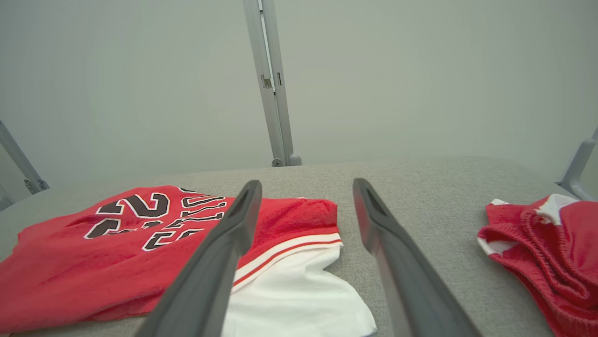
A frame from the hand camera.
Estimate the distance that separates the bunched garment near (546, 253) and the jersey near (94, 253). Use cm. About 42.1 cm
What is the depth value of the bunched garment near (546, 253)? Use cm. About 18.1 cm
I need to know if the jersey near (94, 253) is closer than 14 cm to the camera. No
